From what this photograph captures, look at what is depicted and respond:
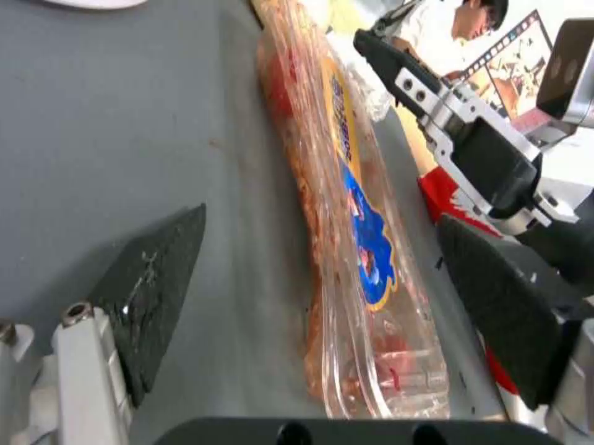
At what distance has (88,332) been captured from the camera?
2.67 inches

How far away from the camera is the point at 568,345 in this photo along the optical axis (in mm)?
72

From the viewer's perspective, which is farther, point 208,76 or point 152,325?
point 208,76

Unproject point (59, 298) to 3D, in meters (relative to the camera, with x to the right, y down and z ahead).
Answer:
(-0.067, 0.016, 0.084)

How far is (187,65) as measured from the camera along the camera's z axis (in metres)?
0.157

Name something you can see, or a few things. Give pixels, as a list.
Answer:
- tray [346,235]

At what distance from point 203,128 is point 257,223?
4.4cm

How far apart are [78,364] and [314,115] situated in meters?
0.135

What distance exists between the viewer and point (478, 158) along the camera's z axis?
0.205m

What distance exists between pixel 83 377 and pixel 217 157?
99 mm

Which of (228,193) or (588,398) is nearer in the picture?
(588,398)

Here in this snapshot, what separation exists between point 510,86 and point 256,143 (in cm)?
155.9

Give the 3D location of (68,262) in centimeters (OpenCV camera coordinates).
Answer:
(-6.7, 0.9, 8.8)

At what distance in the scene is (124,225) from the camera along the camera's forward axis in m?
0.104

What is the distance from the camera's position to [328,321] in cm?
13.5

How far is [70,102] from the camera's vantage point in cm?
10.5

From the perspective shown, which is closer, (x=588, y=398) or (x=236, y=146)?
(x=588, y=398)

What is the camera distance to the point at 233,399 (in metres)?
0.112
